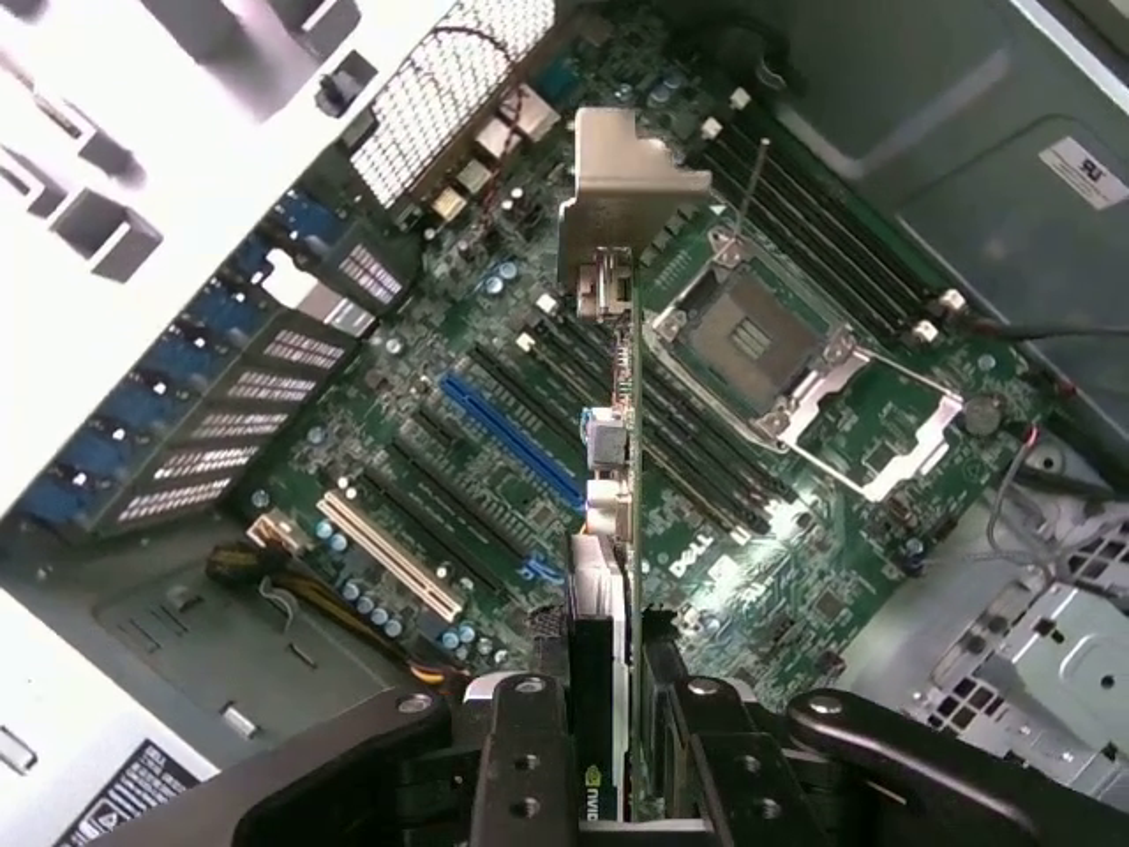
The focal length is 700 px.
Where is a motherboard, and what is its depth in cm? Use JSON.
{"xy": [433, 475], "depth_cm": 33.9}
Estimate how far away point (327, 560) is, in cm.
34.5
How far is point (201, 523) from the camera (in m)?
0.32
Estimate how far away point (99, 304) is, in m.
0.35
